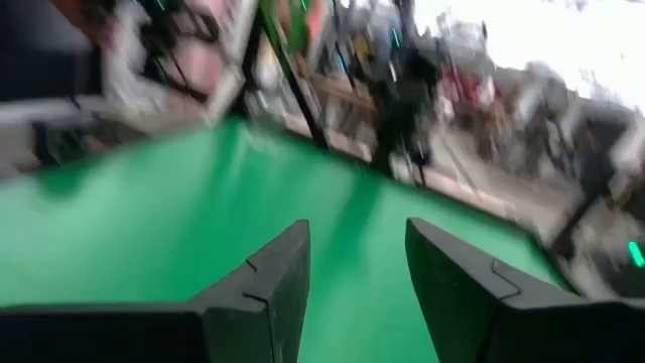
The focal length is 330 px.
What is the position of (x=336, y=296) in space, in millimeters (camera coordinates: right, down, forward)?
(14, 114, 311)

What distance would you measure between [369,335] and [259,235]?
0.149 meters

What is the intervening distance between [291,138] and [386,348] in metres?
0.450

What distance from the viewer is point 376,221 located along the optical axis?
47.0 centimetres

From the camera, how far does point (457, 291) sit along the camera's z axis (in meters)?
0.073

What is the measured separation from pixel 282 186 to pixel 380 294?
0.208 metres

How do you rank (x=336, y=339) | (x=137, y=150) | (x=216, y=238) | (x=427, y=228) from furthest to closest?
(x=137, y=150), (x=216, y=238), (x=336, y=339), (x=427, y=228)

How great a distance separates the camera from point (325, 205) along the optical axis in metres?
0.459

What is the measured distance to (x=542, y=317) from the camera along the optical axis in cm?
4.9

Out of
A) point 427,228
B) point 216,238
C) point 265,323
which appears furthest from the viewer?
point 216,238

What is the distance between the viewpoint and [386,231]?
453mm

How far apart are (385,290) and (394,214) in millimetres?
184

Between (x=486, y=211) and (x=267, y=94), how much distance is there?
499mm

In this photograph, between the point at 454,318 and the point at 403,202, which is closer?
the point at 454,318

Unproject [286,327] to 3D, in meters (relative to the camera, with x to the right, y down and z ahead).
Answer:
(-0.008, 0.034, 0.075)

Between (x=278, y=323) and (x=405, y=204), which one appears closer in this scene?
(x=278, y=323)

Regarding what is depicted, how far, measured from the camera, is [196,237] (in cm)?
31.9

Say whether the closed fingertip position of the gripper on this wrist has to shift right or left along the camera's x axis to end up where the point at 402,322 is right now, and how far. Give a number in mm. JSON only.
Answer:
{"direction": "right", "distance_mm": 67}

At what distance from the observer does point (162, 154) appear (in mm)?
435

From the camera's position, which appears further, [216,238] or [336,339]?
[216,238]

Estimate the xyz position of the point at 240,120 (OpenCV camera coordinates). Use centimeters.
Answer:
(-16.0, -11.2, 64.8)

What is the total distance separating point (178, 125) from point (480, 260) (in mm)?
541

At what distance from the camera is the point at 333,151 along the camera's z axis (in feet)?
2.189

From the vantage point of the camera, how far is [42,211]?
0.283 meters

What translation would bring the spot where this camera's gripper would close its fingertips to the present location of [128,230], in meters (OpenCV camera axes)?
(-0.186, 0.030, 0.187)

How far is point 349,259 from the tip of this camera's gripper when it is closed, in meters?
0.270

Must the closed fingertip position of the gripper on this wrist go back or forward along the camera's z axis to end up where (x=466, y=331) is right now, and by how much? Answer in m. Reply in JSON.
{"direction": "back", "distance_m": 0.039}
